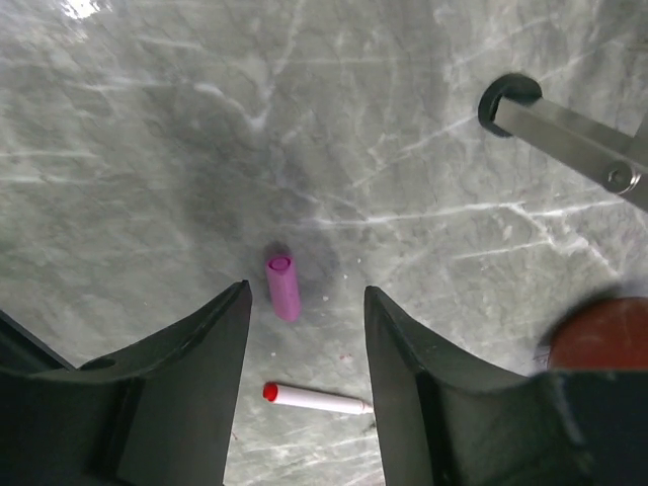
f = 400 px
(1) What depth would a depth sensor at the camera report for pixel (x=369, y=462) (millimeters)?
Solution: 326 mm
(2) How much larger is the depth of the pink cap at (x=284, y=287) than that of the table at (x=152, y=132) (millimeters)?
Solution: 45 mm
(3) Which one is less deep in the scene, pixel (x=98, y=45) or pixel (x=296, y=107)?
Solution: pixel (x=98, y=45)
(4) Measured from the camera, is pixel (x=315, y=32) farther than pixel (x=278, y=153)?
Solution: no
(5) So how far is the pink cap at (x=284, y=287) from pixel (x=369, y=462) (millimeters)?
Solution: 230 mm
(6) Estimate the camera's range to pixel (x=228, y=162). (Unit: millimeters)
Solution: 139 mm
